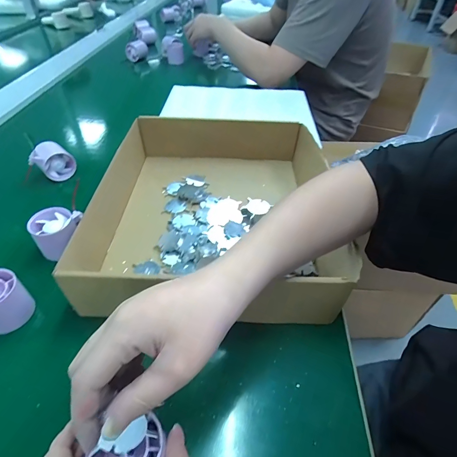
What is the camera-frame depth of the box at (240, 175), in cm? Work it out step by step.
Edge pixels: (60, 256), (361, 266)
Actual size across the view ≈ 43.5 cm
Size in the image = √((361 - 60)² + (266 - 256)²) = 301 px
Focal length ≈ 300 px
Distance from the camera = focal length · actual size / size in the image = 300 · 43.5 / 301 = 43.4 cm
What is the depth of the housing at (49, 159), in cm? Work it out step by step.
Edge pixels: (34, 147), (73, 175)
Actual size across the view ≈ 8.6 cm
Size in the image = √((73 - 34)² + (175 - 147)²) = 48 px
Distance from the camera = focal length · actual size / size in the image = 300 · 8.6 / 48 = 53.8 cm
